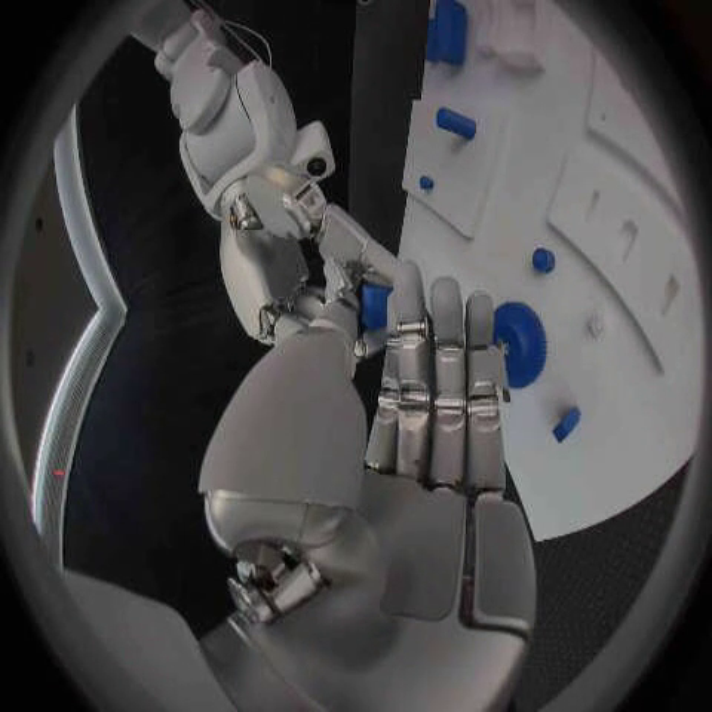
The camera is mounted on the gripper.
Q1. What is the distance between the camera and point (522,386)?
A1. 13.9cm

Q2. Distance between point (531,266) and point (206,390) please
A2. 111.5cm

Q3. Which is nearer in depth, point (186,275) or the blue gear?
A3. The blue gear

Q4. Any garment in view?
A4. No

